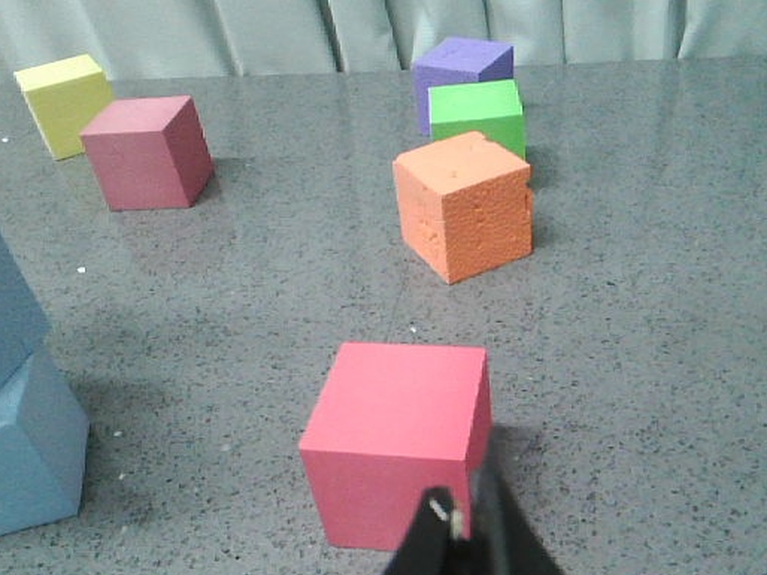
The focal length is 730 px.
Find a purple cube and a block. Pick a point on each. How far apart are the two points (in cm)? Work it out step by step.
Purple cube: at (460, 58), depth ~ 56.6 cm
Block: at (400, 423), depth ~ 27.2 cm
Difference across the image ~ 24.7 cm
Depth difference = 56.6 - 27.2 = 29.4 cm
Distance = sqrt(difference across the image**2 + depth difference**2) = sqrt(24.7**2 + 29.4**2) = 38.4 cm
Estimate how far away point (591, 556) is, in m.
0.291
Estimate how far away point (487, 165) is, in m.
0.425
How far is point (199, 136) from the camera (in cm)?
55.7
